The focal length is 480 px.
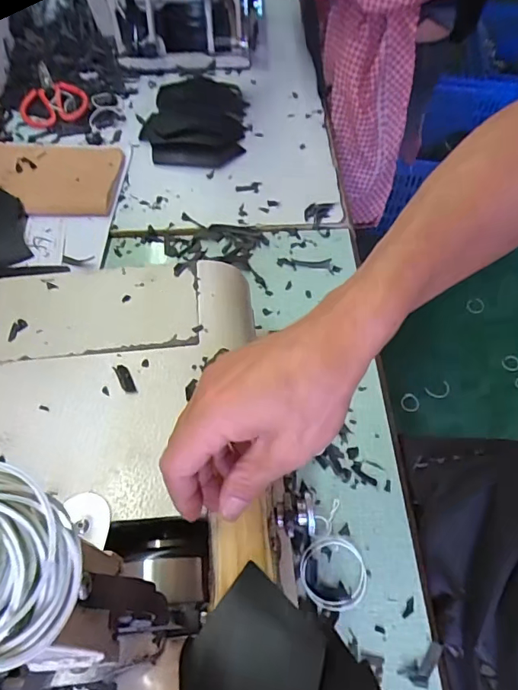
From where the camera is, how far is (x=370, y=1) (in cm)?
78.5

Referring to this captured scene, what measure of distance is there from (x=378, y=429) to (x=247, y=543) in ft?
0.777

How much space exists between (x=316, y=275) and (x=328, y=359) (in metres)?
0.404

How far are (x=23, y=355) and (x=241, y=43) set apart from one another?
35.97 inches

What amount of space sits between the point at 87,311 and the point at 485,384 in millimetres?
1403

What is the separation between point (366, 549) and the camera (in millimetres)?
438

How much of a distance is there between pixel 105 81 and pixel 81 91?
4.43 inches

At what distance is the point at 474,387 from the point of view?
1512 mm

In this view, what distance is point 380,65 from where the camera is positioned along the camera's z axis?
0.883 meters

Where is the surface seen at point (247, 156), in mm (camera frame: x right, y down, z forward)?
(-18, -312, 802)

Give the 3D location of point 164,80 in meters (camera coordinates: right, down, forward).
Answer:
(-0.198, -0.552, 1.010)

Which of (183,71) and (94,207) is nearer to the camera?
(94,207)

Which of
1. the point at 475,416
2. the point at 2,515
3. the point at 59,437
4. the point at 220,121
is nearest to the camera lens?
the point at 2,515

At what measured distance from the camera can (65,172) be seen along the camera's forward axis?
0.741 m

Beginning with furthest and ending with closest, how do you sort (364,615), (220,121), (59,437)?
(220,121), (364,615), (59,437)

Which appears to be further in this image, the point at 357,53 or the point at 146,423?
the point at 357,53

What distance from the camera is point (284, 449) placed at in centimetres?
25.0

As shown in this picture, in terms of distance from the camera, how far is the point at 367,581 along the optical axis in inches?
16.62

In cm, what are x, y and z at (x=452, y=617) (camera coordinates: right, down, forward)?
(16.6, 23.3, 41.5)

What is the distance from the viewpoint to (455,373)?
4.930 feet

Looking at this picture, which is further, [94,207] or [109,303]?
[94,207]

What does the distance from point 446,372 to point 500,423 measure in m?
0.219

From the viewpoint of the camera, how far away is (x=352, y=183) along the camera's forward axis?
969 mm
